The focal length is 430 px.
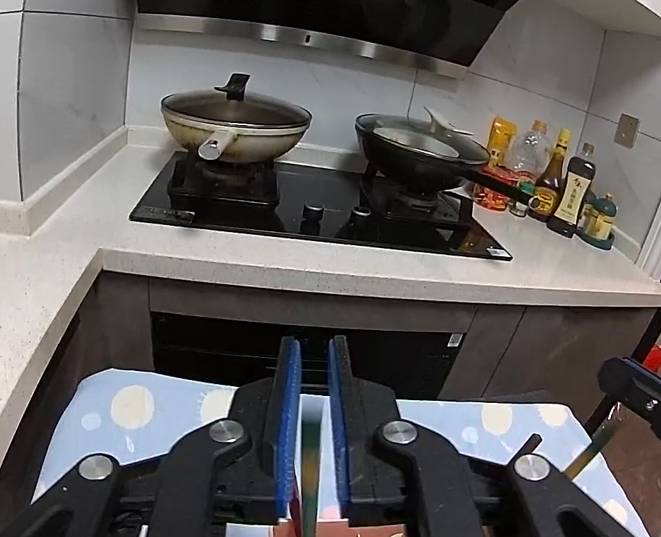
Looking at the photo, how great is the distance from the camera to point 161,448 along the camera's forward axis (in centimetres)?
39.3

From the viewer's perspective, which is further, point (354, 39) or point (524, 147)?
point (524, 147)

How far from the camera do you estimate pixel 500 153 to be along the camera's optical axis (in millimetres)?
1208

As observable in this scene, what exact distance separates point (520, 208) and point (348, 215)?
1.872 feet

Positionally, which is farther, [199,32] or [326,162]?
[326,162]

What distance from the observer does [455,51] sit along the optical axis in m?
0.985

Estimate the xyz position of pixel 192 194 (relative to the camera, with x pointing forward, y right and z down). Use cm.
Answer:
(80.0, -27.1, -14.3)

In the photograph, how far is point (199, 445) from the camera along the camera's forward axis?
0.073m

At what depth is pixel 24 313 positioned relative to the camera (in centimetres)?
42.6

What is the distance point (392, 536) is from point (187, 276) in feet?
1.637

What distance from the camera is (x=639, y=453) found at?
1.383m

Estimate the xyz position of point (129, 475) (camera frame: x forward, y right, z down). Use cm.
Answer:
(6.8, -3.8, 4.0)

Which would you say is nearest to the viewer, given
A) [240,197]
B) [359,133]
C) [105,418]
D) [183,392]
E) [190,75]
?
[105,418]

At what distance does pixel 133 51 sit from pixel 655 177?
1.492 meters

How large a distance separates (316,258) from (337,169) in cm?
53.8

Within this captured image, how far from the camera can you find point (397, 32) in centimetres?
94.4

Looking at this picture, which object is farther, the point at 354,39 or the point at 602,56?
the point at 602,56

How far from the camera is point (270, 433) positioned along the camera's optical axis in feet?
0.264

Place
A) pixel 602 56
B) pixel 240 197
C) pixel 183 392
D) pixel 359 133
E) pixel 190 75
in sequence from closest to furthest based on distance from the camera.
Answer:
pixel 183 392 → pixel 240 197 → pixel 359 133 → pixel 190 75 → pixel 602 56

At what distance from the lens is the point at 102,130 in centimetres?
87.7

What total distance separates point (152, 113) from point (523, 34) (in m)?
1.125

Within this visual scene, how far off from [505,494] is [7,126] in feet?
2.328

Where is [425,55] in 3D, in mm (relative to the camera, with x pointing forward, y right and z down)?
(1005, 254, -553)
